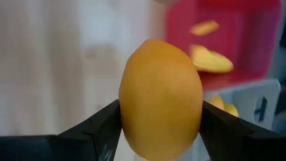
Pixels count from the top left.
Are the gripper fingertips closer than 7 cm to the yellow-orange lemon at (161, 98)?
yes
